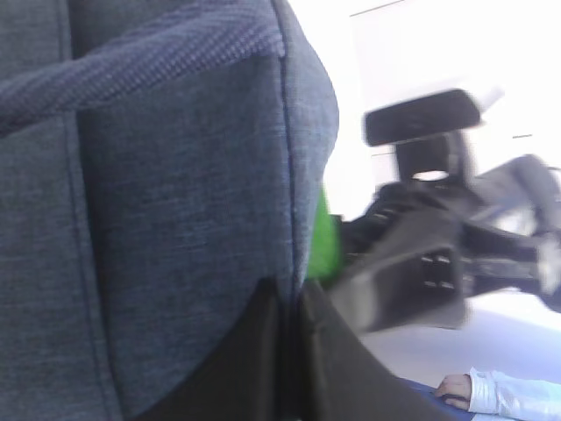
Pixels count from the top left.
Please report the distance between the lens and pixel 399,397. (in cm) 6.7
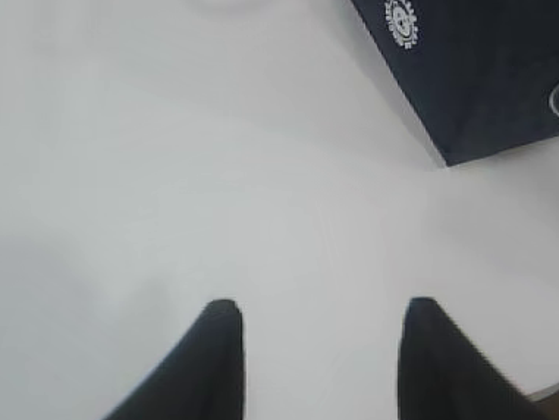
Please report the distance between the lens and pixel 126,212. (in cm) 43.2
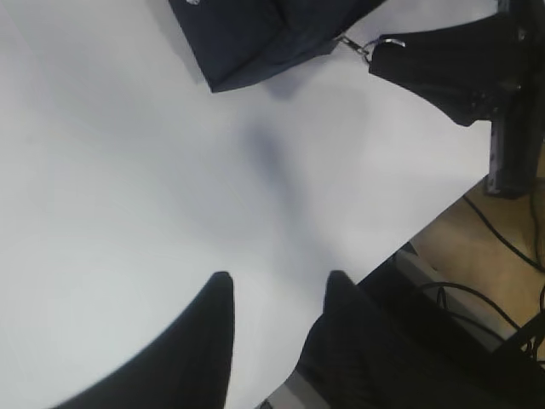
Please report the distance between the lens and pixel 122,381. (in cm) 6.8
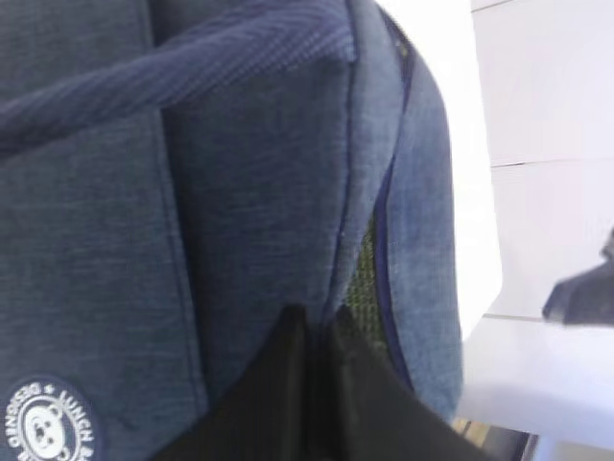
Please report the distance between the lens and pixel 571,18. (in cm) 67.0
